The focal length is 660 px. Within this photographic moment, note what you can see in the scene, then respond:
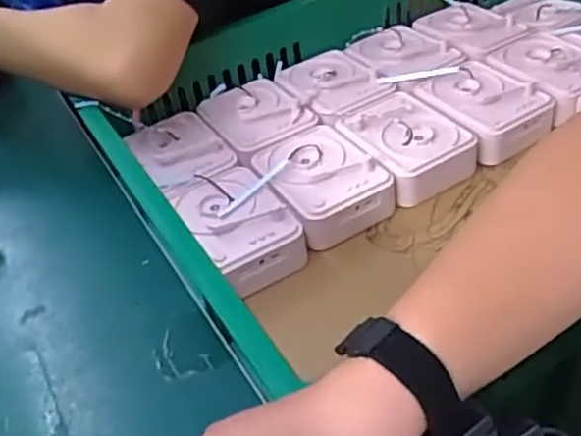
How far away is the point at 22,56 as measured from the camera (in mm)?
637

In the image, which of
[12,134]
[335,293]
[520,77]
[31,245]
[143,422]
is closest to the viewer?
[143,422]

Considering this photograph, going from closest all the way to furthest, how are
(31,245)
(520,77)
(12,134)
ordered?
(31,245) → (520,77) → (12,134)

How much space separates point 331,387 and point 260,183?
12.97 inches

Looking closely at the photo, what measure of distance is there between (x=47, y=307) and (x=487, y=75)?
0.50 metres

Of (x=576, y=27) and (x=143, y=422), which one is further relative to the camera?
(x=576, y=27)

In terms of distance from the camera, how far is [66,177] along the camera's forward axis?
684 millimetres

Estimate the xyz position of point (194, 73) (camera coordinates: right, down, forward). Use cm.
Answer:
(-10.4, -15.8, 72.3)

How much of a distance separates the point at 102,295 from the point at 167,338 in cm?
7.9

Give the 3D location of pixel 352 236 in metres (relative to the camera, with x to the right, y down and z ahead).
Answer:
(0.058, 0.017, 0.610)

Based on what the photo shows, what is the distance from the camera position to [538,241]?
1.189 feet

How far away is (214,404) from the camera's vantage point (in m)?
0.47

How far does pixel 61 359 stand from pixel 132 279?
9.0 centimetres

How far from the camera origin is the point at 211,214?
23.78 inches

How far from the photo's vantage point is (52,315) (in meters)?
0.54

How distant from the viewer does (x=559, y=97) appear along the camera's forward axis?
66.9 cm

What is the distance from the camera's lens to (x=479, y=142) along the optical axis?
643 mm

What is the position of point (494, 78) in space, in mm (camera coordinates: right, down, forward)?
(220, -151, 705)

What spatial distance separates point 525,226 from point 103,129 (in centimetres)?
39.8

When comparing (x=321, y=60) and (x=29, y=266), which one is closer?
(x=29, y=266)

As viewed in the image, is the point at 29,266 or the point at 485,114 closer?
the point at 29,266

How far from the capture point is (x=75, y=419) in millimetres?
461

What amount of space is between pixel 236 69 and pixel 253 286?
0.964ft
